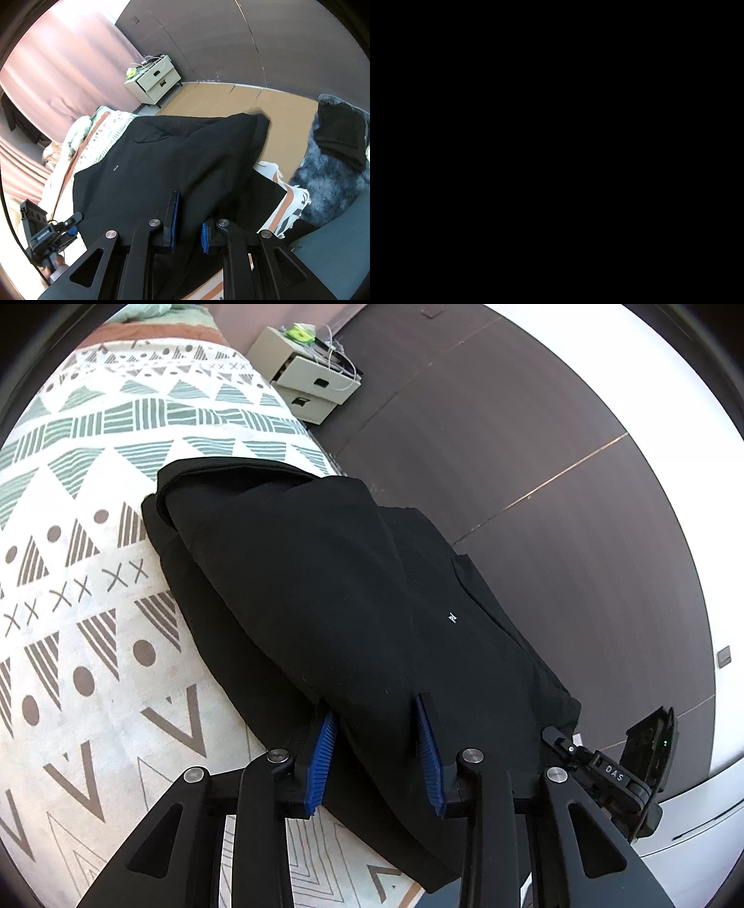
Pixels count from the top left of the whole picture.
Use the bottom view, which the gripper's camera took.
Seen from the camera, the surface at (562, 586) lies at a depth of 892 millimeters.
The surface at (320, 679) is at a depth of 115 millimeters.
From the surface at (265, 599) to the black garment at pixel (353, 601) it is 38 millimeters.
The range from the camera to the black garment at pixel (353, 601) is 125 millimeters.
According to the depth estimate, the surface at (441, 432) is 945 millimeters from the camera.
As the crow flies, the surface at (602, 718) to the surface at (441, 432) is 1386 millimeters.
